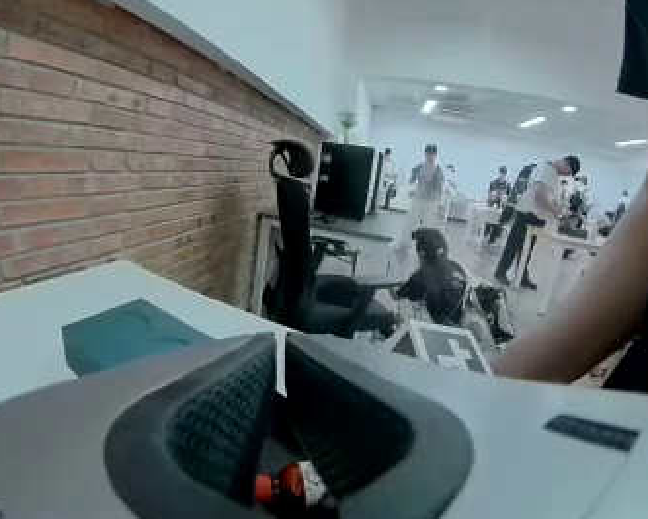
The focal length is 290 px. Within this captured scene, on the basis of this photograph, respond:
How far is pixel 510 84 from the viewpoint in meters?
2.524

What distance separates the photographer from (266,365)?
0.101 meters

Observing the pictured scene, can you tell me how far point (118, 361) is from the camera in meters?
0.322

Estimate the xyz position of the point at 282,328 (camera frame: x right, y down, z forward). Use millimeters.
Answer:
(-84, 146, 620)

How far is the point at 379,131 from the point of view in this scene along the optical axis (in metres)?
4.309

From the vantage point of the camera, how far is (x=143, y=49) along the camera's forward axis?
600 millimetres

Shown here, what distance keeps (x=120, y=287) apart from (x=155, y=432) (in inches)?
27.74

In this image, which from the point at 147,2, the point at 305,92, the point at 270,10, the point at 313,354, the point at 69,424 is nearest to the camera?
the point at 69,424

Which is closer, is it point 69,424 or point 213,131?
point 69,424

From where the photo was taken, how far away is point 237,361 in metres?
0.088

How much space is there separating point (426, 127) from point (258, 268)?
365.2 cm

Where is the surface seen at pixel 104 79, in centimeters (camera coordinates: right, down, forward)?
(-55.5, -43.8, 52.2)

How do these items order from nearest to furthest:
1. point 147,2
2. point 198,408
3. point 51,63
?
point 198,408 → point 51,63 → point 147,2

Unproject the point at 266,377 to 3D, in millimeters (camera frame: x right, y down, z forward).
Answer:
(-19, 41, 102)

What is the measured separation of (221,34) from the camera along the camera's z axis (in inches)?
29.48

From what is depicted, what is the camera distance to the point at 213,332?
558 millimetres

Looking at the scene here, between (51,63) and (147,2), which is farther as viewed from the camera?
(147,2)

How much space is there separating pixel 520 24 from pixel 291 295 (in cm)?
352.9

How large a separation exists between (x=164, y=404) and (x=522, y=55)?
3785 millimetres

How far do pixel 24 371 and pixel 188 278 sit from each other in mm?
890

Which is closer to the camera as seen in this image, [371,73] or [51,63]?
[51,63]

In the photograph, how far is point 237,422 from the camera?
87 mm

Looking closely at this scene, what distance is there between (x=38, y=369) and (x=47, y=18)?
697 mm
